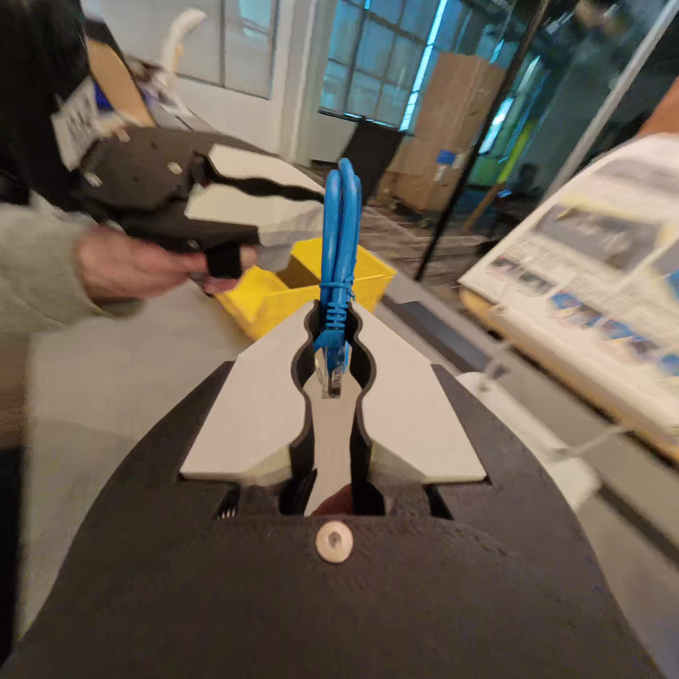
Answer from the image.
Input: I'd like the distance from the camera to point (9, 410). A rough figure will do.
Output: 0.96m.
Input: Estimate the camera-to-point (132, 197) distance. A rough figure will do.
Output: 0.16m.
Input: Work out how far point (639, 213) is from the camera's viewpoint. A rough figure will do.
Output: 0.37m.
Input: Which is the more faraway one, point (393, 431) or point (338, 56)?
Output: Point (338, 56).
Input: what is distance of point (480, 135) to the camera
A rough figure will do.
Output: 1.59m.
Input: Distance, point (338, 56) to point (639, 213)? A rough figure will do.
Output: 5.97m.
